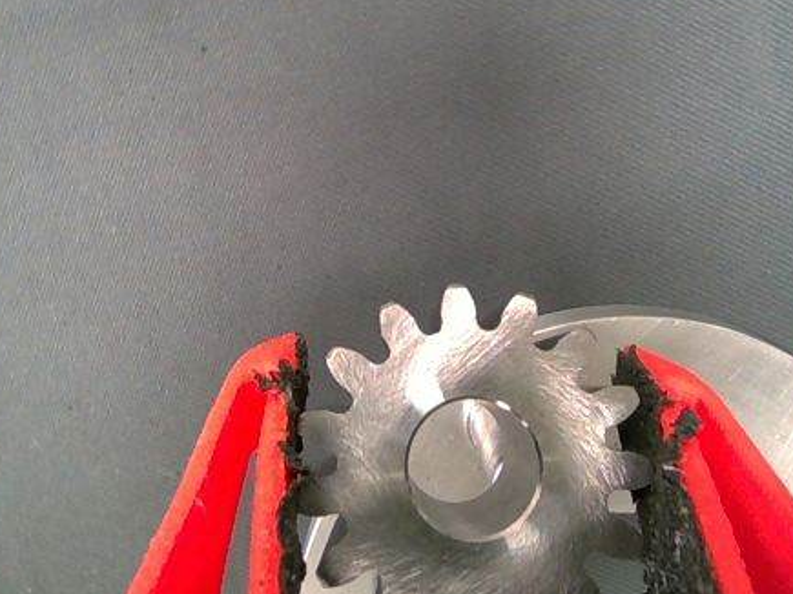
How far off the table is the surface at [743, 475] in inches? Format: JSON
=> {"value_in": 3.0}
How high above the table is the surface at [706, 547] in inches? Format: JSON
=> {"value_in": 3.2}
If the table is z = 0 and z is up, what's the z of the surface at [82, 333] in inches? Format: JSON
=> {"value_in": 0.0}
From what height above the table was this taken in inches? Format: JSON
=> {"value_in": 5.5}
